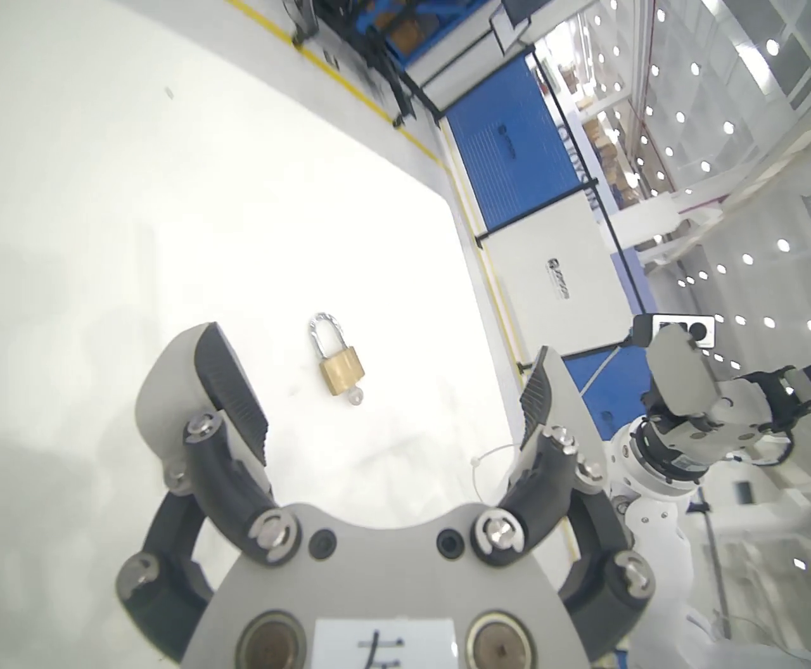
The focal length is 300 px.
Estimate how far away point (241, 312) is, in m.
0.234
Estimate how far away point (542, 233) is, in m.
2.812
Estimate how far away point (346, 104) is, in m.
1.809
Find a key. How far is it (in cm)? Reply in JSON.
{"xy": [357, 395], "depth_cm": 31.0}
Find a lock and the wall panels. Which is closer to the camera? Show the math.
Lock: at (342, 370), depth ~ 29.1 cm
Wall panels: at (507, 164), depth ~ 287.5 cm
Comparison: 29.1 < 287.5
Closer: lock
